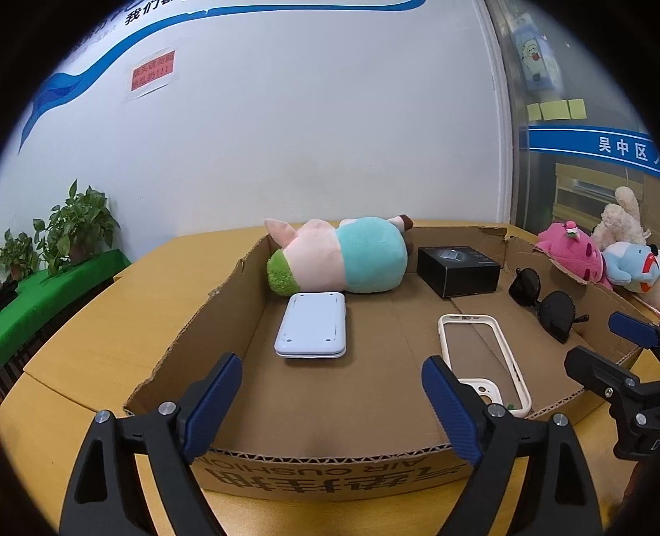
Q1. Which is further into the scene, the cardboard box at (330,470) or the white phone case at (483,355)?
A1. the white phone case

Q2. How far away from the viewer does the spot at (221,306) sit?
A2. 0.202 meters

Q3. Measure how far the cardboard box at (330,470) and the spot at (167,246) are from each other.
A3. 0.837 meters

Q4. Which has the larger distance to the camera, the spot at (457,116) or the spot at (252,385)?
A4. the spot at (457,116)

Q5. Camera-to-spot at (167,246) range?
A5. 0.700 meters

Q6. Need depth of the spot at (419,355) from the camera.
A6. 0.226 meters

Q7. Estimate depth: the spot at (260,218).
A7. 0.830 meters

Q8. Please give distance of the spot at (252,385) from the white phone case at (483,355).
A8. 0.219 meters

